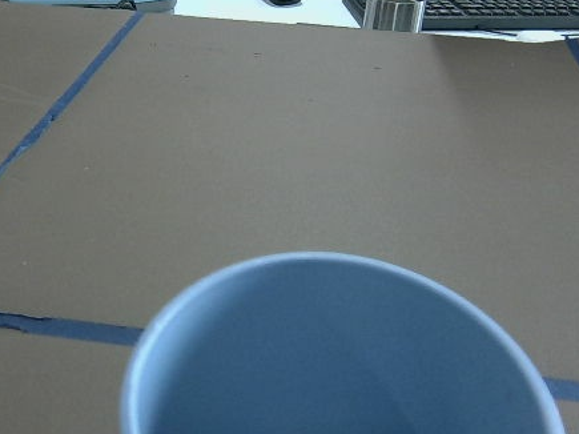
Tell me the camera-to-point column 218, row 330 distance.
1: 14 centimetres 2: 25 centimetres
1

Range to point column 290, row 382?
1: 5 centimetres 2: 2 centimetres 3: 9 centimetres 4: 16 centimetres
4

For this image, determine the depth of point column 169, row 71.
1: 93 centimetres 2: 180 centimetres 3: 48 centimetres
3

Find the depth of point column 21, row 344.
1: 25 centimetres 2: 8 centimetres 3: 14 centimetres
1

